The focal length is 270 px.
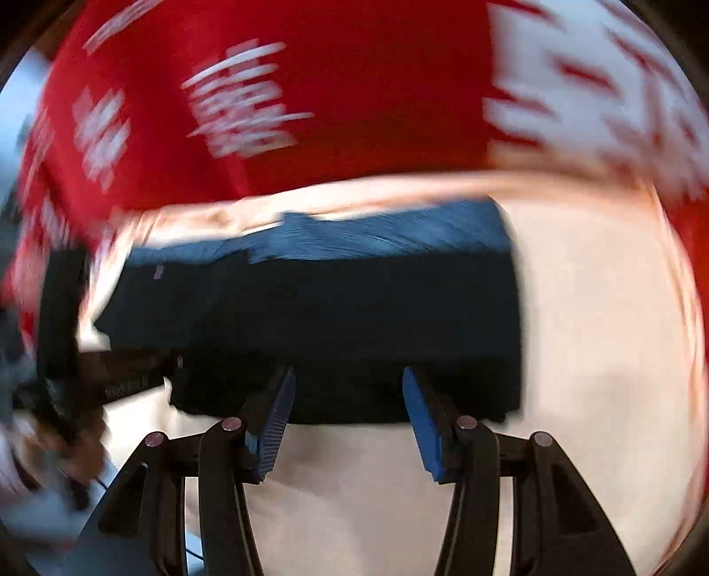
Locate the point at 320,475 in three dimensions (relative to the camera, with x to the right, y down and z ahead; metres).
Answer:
(-0.020, 0.127, 0.170)

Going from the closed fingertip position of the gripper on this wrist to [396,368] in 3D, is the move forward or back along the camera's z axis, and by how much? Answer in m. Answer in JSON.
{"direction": "forward", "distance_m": 0.052}

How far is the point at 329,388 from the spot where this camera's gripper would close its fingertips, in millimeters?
68

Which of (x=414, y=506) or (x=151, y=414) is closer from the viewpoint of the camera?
(x=414, y=506)

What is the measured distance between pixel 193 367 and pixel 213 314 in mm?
61

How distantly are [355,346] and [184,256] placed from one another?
0.294m

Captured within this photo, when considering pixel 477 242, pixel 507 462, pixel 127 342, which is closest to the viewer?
pixel 507 462

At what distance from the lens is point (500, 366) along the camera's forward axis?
16.1cm

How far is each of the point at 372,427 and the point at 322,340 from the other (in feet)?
0.246

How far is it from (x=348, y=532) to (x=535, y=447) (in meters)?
0.159

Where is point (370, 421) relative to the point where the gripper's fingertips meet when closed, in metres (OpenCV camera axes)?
(0.015, 0.046, 0.045)

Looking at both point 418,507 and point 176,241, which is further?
point 176,241

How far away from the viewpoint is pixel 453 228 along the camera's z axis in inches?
8.46

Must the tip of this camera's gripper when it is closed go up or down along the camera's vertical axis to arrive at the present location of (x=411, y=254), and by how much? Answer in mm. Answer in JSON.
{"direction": "up", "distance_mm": 74}

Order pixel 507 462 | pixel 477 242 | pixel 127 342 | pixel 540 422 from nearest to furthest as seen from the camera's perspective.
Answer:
pixel 507 462, pixel 540 422, pixel 477 242, pixel 127 342

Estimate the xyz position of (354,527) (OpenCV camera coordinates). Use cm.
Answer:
(0.5, 16.2, 14.7)

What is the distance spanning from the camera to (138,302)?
321 mm

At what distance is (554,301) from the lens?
16.7 cm

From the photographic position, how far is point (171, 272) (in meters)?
0.331

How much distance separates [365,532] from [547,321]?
0.204 metres

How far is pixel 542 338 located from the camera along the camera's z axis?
162 mm

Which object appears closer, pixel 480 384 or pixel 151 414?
pixel 480 384

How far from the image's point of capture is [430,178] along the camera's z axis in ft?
0.822

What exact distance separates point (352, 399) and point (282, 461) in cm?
7.8

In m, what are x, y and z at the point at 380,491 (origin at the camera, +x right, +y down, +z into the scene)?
(0.023, 0.131, 0.154)

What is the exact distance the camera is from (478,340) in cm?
17.2

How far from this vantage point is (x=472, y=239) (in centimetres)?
20.5
